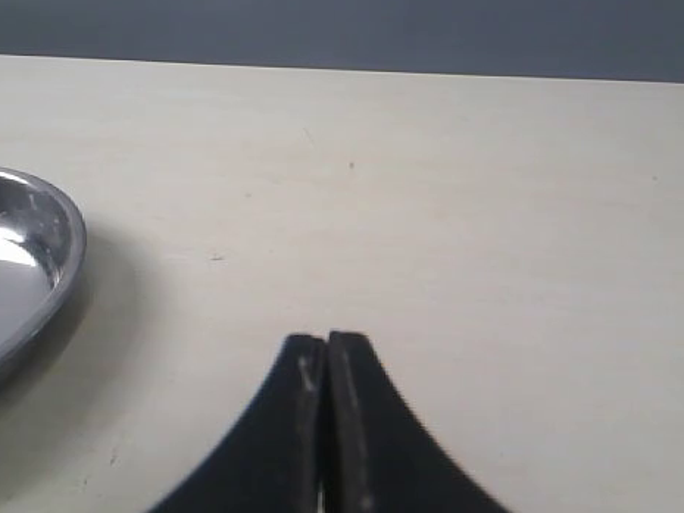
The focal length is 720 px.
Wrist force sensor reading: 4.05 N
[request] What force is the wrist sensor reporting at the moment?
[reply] 4.05 N
[request] depth of the steel dish @ [40, 238]
Tell me briefly.
[reply] Close to 0.387 m.
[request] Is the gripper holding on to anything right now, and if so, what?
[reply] No, nothing
[request] Need depth of the point at [618, 300] from the camera. Tell me briefly.
[reply] Looks like 0.376 m.
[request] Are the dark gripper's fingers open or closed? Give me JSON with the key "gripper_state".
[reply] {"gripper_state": "closed"}
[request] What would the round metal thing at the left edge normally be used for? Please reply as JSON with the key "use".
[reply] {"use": "holding food or small items"}
[request] Say the depth of the point at [19, 469]. Tell me briefly.
[reply] Depth: 0.302 m.
